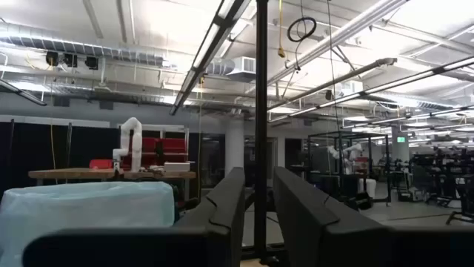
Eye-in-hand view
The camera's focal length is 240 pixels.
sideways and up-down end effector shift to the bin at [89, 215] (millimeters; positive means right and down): [-228, +173]
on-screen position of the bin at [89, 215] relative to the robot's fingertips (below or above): below
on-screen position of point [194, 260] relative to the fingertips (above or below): below
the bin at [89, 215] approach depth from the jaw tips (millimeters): 189
